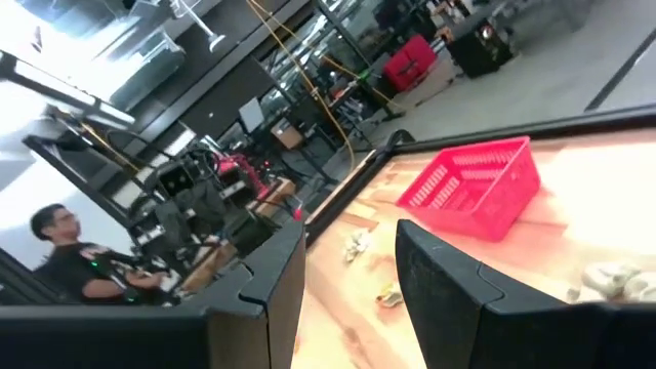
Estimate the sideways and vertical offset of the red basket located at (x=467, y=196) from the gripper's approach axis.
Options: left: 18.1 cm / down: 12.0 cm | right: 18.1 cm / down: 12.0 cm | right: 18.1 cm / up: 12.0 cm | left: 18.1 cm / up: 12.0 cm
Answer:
right: 18.1 cm / down: 12.0 cm
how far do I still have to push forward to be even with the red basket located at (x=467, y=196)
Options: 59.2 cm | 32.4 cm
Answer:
32.4 cm
